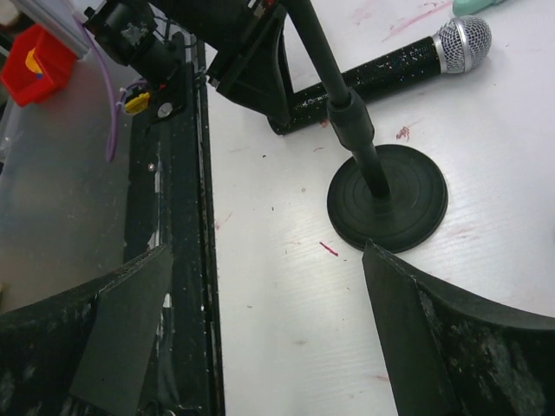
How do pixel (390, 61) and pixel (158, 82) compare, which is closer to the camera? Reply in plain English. That's pixel (390, 61).
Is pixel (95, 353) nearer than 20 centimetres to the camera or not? Yes
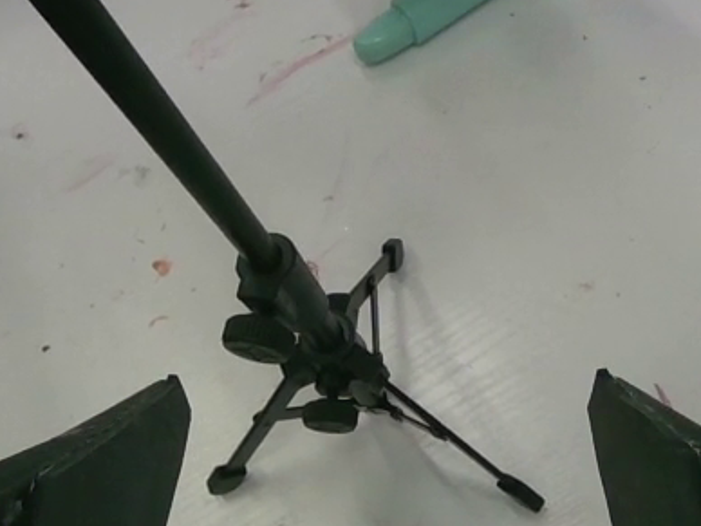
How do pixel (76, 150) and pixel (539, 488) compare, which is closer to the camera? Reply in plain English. That's pixel (539, 488).
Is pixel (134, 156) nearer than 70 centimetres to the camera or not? Yes
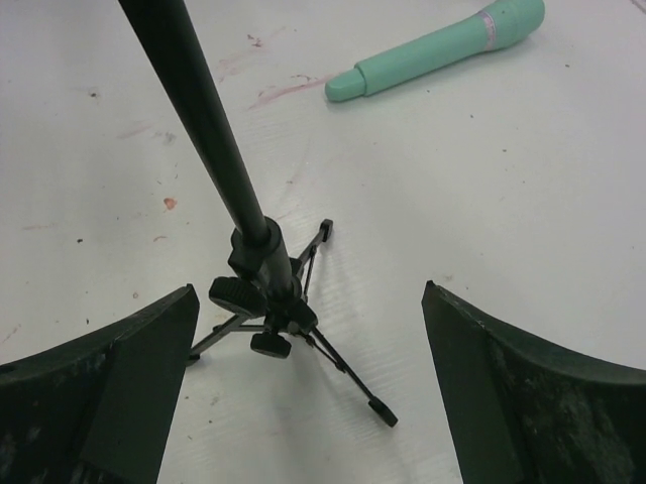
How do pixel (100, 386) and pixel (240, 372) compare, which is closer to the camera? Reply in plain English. That's pixel (100, 386).
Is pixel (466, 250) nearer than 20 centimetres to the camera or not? No
